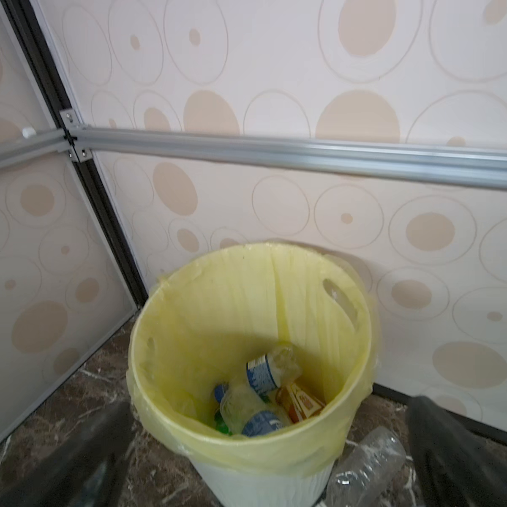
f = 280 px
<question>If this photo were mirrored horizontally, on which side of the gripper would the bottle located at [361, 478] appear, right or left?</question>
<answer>left</answer>
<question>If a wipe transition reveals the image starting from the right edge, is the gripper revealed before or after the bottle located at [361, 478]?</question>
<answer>after</answer>
